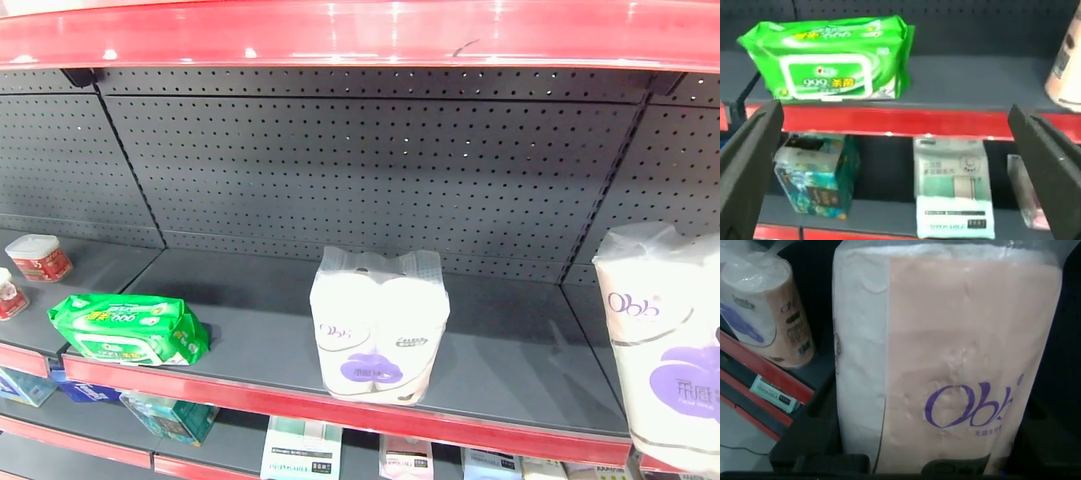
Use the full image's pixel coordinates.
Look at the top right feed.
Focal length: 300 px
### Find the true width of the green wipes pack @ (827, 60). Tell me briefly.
About 10.9 cm.

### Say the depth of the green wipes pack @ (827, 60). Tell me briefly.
It's 36.1 cm away.

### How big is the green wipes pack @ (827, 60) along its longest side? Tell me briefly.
19.6 cm, roughly.

